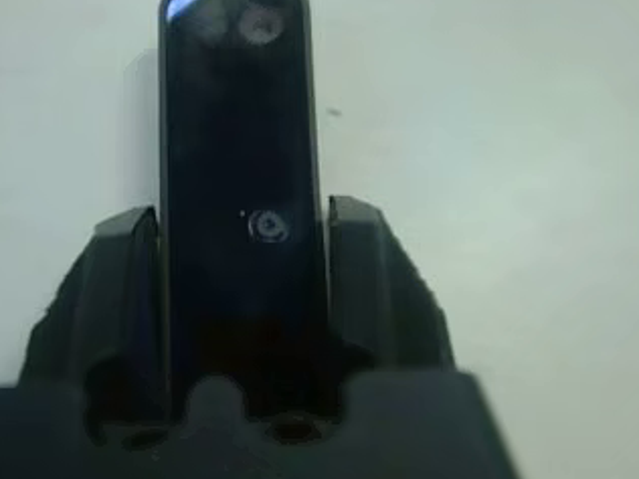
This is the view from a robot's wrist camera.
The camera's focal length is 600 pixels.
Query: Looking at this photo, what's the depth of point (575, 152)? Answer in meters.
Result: Somewhere near 0.128 meters.
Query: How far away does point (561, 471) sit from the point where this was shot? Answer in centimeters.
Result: That's 11.7 centimeters.
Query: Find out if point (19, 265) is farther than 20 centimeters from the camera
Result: No
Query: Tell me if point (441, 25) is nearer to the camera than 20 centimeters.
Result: Yes
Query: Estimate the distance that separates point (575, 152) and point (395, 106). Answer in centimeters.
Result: Straight line: 3.7 centimeters.
